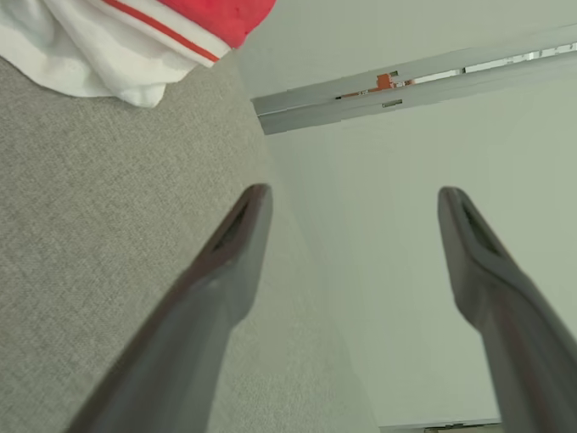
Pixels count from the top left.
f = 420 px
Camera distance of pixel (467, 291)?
8.3 cm

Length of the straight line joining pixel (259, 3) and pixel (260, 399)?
27.4 cm

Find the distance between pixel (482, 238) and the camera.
8.6 cm

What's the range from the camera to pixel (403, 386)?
112.2 cm

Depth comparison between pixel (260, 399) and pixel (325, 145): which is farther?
pixel (325, 145)

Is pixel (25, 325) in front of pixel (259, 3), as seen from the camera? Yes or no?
yes

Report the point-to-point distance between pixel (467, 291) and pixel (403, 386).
116.0 cm

